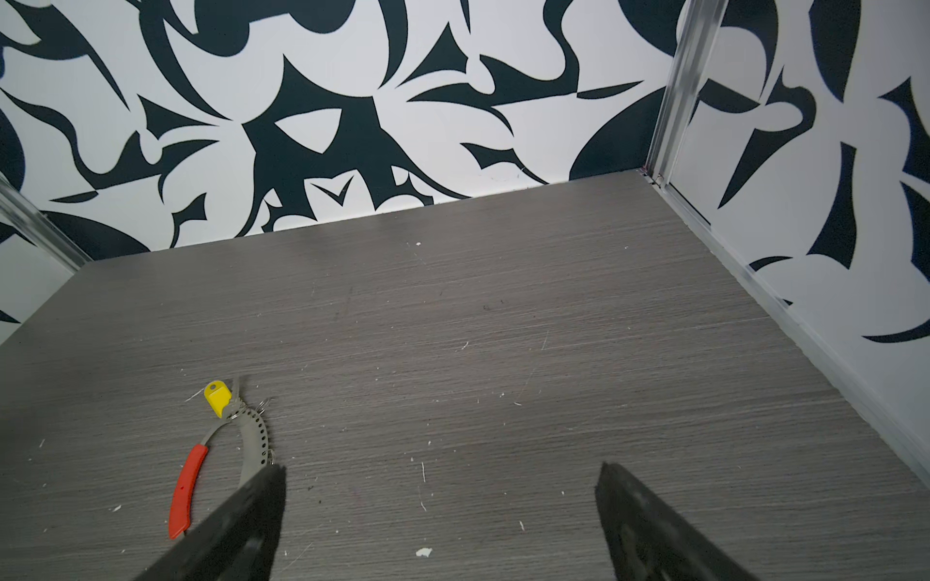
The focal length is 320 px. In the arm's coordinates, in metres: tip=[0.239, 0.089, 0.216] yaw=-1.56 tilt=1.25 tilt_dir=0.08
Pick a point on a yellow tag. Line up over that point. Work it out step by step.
Yellow tag: at (218, 394)
Spot straight below the gripper: (498, 574)
Error right in the image ~ -0.310 m
Error up in the image ~ 0.162 m
Image right, in the arm's axes = (cos(yaw), sin(yaw)) = (cos(-1.56), sin(-1.56)) = (0.011, -1.000)
Image up, in the arm's axes = (-sin(yaw), cos(yaw)) = (1.000, 0.011)
Move = error right * image right + error up * image up = -0.310 * (0.011, -1.000) + 0.162 * (1.000, 0.011) = (0.159, 0.312) m
Goal = tip + move = (0.239, 0.089) + (0.159, 0.312) = (0.398, 0.401) m
Distance to move = sqrt(0.159**2 + 0.312**2) = 0.350 m
Lined up before moving (within 0.02 m)? 0.350 >= 0.02, so no
